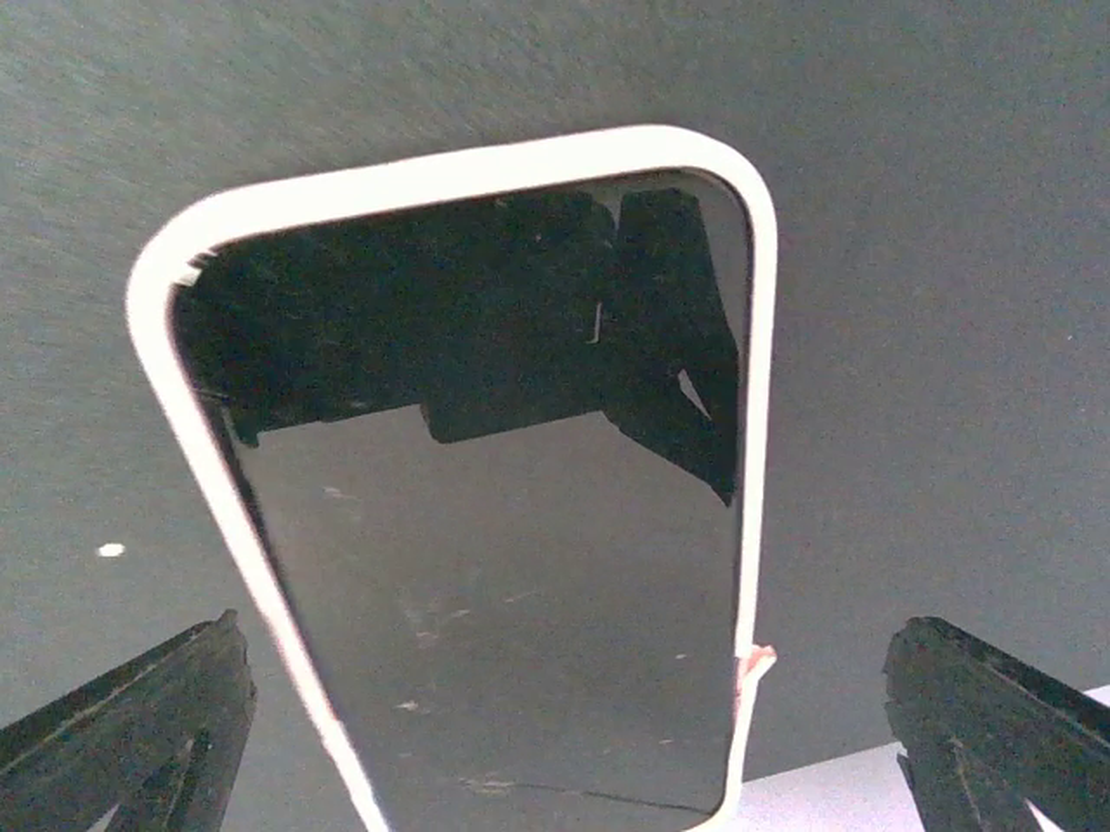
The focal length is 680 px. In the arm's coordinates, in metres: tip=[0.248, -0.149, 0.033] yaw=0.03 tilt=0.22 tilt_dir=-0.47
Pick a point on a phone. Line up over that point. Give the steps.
Phone: at (460, 382)
Going straight down, the gripper lands at: (537, 536)
Error right in the picture ≈ -0.010 m
Error up in the picture ≈ 0.031 m
Picture right, in the arm's axes = (cos(yaw), sin(yaw)) = (cos(0.03), sin(0.03)) = (1.000, 0.030)
Picture up, in the arm's axes = (-sin(yaw), cos(yaw)) = (-0.030, 1.000)
Move = error right × picture right + error up × picture up = -0.010 × (1.000, 0.030) + 0.031 × (-0.030, 1.000) = (-0.011, 0.031) m
New position = tip + move = (0.248, -0.149) + (-0.011, 0.031) = (0.237, -0.118) m
Length of the move = √((-0.011)² + 0.031²) = 0.033 m
Lined up before moving (within 0.02 m)? 0.033 ≥ 0.02, so no
